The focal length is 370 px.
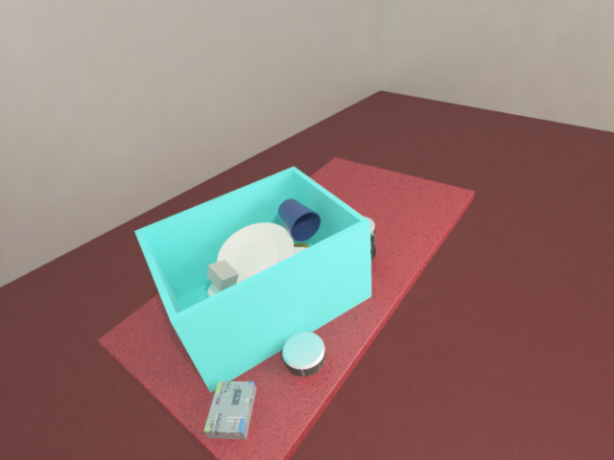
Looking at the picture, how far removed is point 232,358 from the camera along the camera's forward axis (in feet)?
2.322

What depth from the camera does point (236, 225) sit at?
917 mm

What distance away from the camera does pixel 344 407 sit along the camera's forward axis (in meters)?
1.573

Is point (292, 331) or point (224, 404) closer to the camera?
point (224, 404)

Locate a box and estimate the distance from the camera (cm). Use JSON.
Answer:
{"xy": [230, 410], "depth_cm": 65.9}

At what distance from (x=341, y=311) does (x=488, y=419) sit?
1.074 m

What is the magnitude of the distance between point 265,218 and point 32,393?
172.6 centimetres

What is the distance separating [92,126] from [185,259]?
6.987 feet

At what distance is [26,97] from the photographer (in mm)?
2198

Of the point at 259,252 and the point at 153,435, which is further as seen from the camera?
the point at 153,435

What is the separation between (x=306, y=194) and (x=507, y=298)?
1.503m

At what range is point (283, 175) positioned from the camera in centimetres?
91.9

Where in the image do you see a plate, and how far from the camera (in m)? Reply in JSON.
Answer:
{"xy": [256, 248], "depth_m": 0.854}

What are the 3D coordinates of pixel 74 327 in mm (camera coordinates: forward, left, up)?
(2120, 1332, -558)

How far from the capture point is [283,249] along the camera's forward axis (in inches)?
32.59

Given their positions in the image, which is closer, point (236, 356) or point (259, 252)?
point (236, 356)

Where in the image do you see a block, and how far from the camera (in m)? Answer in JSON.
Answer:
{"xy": [222, 275], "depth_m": 0.739}

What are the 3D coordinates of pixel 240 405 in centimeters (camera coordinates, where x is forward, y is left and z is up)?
(66.4, 12.0, -31.6)

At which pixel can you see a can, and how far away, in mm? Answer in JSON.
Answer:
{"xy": [304, 354], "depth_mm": 723}

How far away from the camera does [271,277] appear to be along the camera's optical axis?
0.656 meters

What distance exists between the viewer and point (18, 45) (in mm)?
2087
